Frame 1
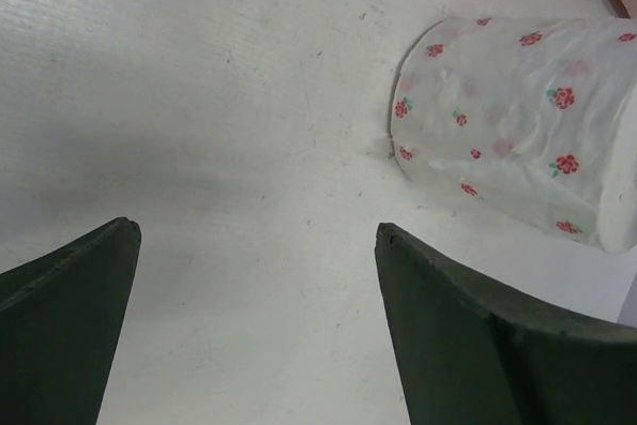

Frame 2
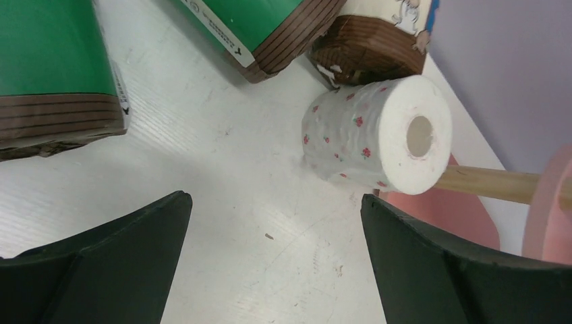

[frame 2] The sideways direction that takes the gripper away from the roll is left.
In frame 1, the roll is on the right.
